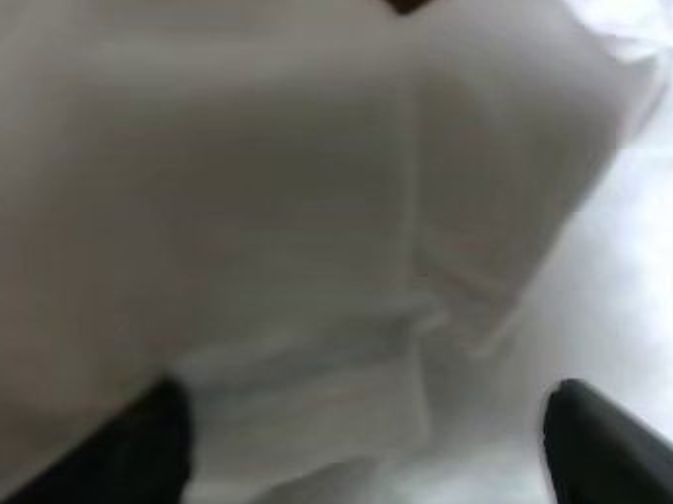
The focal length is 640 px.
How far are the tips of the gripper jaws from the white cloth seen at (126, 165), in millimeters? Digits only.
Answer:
53
